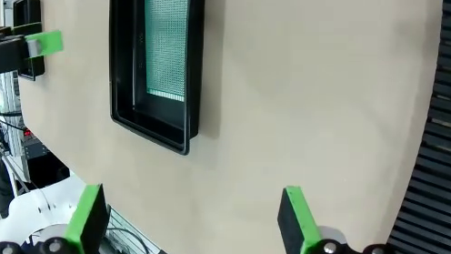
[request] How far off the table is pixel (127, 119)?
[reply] 3 centimeters
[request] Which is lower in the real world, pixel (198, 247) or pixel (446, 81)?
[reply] pixel (198, 247)
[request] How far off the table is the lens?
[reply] 23 centimeters
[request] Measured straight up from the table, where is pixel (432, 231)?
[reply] 2 centimeters
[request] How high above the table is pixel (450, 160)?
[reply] 2 centimeters
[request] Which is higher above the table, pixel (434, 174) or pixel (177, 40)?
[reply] pixel (434, 174)
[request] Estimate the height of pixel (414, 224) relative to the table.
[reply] 2 centimeters
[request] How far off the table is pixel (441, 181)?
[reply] 2 centimeters
